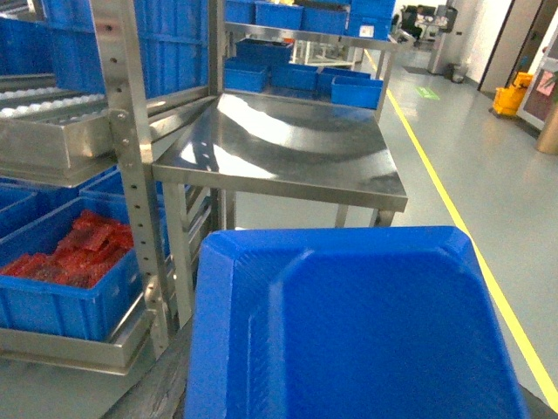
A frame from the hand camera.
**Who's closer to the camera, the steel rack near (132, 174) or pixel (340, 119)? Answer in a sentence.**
Of pixel (340, 119) and the steel rack near (132, 174), the one nearer the lens is the steel rack near (132, 174).

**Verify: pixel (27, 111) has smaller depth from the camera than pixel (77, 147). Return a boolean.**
False

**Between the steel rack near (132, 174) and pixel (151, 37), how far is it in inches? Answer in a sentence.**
A straight line from pixel (151, 37) to the steel rack near (132, 174) would be 16.9 inches long.

